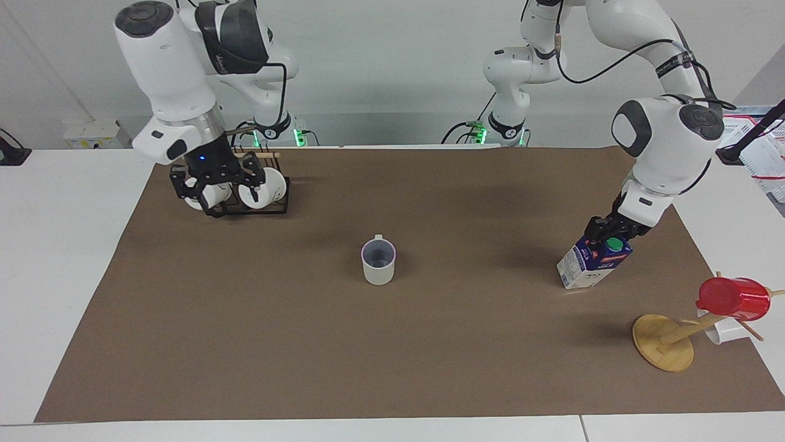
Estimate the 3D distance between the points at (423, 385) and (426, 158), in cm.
69.9
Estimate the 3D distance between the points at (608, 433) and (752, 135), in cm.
106.8
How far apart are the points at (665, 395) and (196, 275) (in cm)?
113.1
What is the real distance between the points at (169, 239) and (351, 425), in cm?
68.8
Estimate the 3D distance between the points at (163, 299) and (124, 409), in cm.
24.2
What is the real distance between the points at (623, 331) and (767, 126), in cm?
87.1
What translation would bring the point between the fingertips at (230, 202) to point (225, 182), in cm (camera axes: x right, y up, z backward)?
1.4, 3.4, 5.3
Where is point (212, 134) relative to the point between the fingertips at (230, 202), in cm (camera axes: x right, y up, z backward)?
3.7, 9.7, 15.2
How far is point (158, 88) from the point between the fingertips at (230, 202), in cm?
27.0
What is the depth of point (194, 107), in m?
0.528
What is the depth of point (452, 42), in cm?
160.8
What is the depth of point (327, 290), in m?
0.948
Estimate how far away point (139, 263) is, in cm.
97.4
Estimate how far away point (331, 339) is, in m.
0.876
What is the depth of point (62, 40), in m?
1.515
